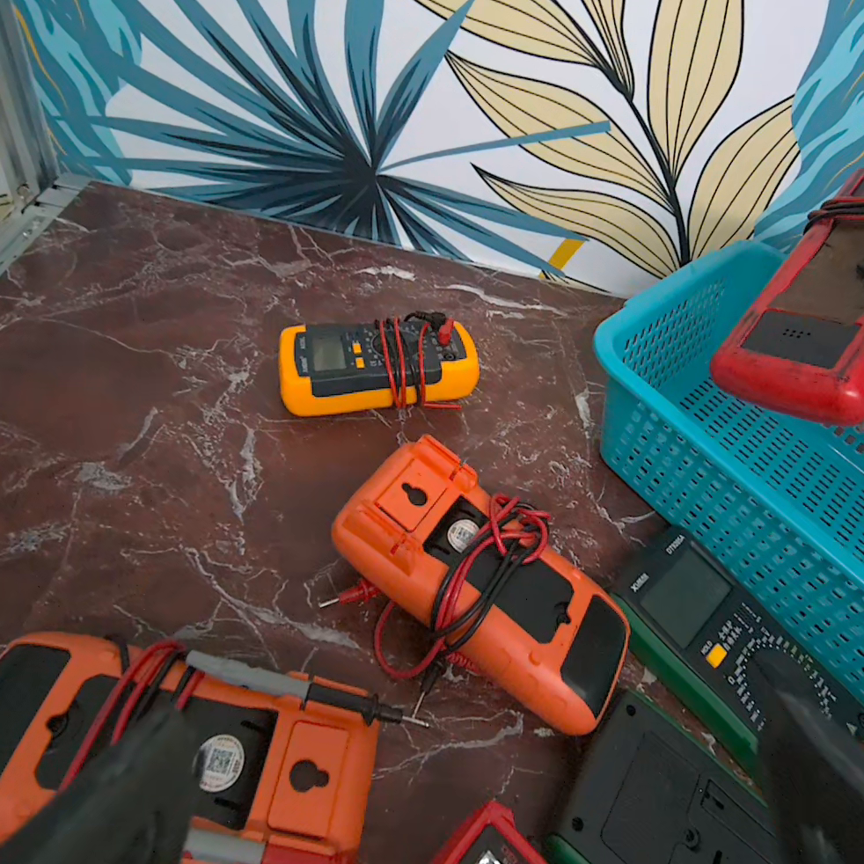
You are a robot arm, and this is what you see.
| gripper lateral delta to the basket at pixel (826, 560) (millimetres; count left as positive) | -195 |
| forward gap from the fingertips along the tool axis to the basket at pixel (826, 560) (millimetres) | 194 |
